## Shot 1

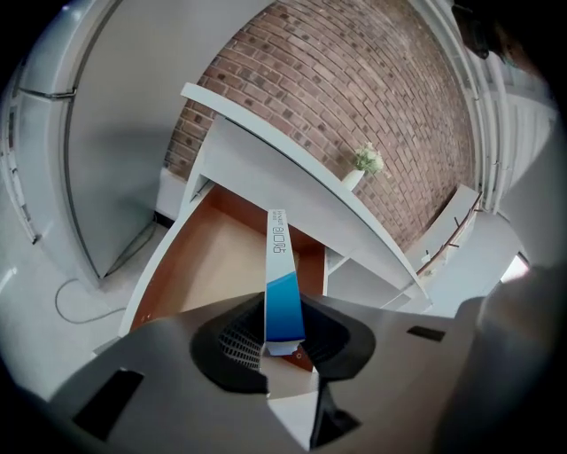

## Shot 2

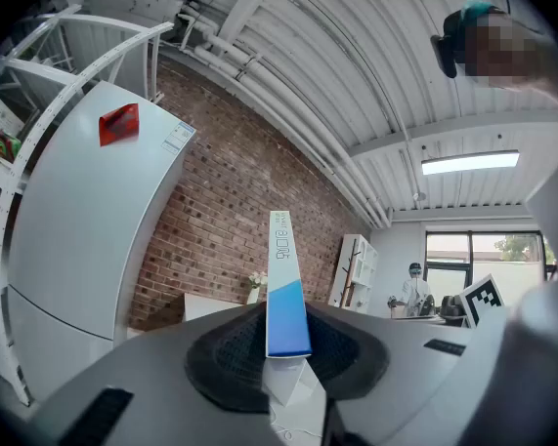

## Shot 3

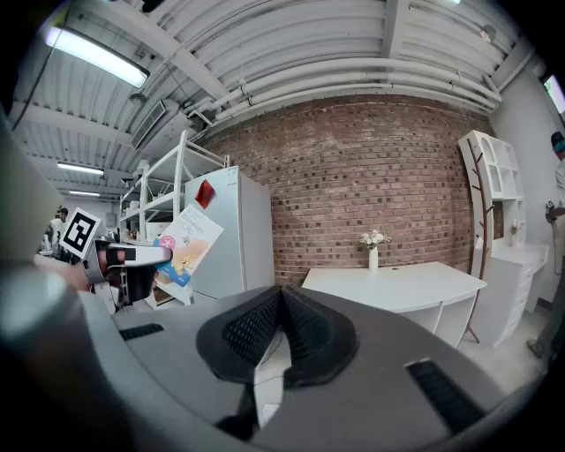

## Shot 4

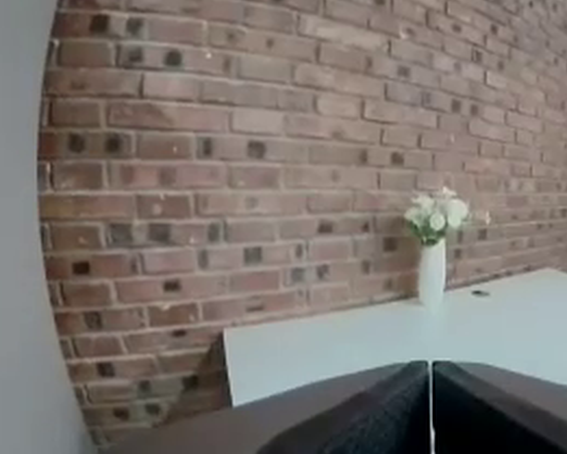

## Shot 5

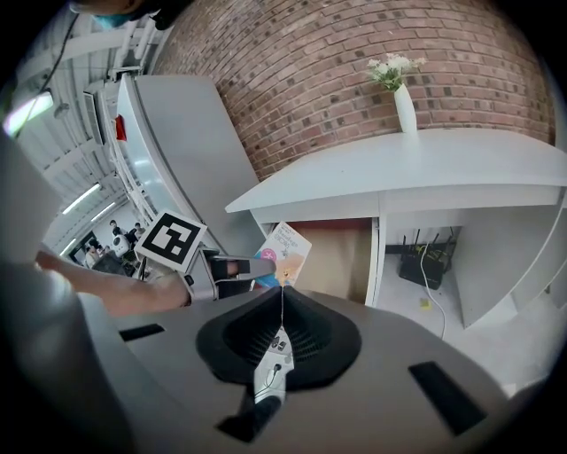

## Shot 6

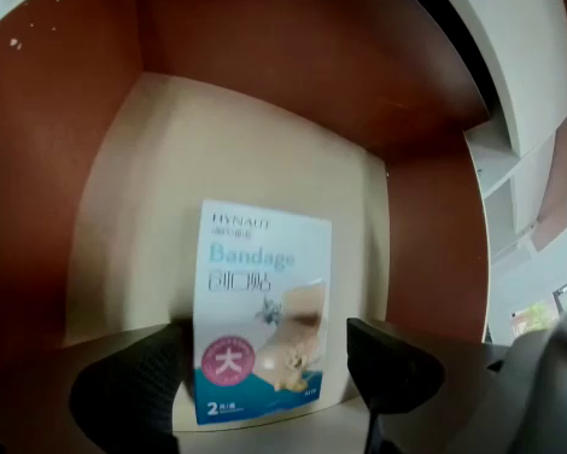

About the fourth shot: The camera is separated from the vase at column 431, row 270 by 80.6 centimetres.
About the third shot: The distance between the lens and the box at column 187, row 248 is 21.0 centimetres.
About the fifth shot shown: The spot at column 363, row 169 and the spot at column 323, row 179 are 6.9 centimetres apart.
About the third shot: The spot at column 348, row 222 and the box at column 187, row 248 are 114.5 centimetres apart.
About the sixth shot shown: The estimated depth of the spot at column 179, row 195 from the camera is 9.7 centimetres.
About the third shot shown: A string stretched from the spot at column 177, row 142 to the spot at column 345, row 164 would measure 251.8 centimetres.
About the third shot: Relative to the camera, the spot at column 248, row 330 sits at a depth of 6.8 centimetres.
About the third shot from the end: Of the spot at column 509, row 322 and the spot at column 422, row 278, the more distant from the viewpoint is the spot at column 422, row 278.
